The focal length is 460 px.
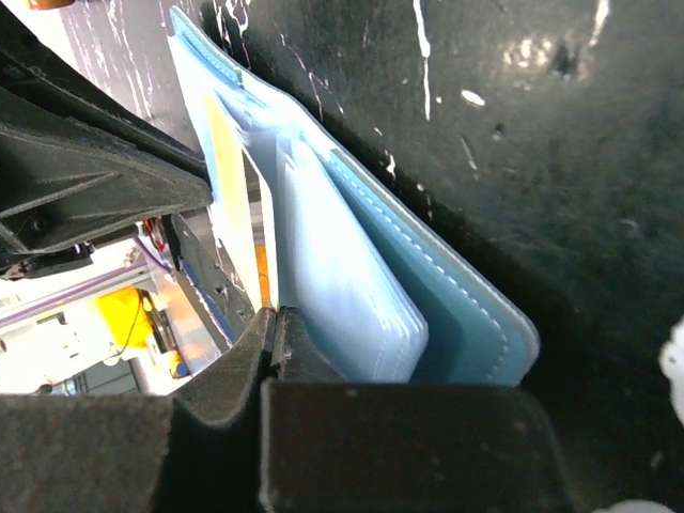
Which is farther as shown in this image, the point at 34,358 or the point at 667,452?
the point at 34,358

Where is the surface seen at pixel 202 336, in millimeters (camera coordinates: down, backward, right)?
(81, -457, -142)

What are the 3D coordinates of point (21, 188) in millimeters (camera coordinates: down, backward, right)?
(-26, -168, -124)

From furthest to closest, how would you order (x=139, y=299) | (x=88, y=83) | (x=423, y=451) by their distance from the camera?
1. (x=139, y=299)
2. (x=88, y=83)
3. (x=423, y=451)

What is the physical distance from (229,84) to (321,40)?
44 millimetres

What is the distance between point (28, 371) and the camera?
3.211 ft

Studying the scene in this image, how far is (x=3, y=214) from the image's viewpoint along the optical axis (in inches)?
6.47

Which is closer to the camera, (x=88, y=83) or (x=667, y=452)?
(x=667, y=452)

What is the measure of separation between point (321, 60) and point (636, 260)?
0.239ft

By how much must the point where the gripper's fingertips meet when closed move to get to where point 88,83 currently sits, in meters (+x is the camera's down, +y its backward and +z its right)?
(-0.085, -0.019, -0.075)

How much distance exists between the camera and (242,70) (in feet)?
0.42

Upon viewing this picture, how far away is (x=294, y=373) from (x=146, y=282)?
787 mm

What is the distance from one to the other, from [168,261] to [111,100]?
33.9 centimetres

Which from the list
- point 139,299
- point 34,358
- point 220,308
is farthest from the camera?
point 34,358

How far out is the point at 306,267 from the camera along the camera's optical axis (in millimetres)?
124

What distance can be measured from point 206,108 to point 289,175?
47mm

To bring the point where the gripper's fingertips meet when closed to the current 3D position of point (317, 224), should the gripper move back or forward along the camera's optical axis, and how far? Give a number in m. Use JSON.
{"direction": "back", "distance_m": 0.036}

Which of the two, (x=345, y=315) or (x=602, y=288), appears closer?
(x=602, y=288)

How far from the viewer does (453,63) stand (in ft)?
0.24

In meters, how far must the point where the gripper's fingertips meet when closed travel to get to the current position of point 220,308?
0.19

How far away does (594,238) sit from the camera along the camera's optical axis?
0.209ft

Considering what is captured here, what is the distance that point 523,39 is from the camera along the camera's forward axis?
2.43 inches

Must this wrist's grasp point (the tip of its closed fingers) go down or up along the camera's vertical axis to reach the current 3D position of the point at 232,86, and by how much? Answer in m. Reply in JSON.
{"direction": "up", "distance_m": 0.069}

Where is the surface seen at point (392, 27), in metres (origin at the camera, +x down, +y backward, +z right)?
(-0.039, -0.080, 0.008)

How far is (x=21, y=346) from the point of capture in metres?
0.98

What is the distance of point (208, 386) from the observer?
0.08 meters

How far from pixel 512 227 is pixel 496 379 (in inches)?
1.05
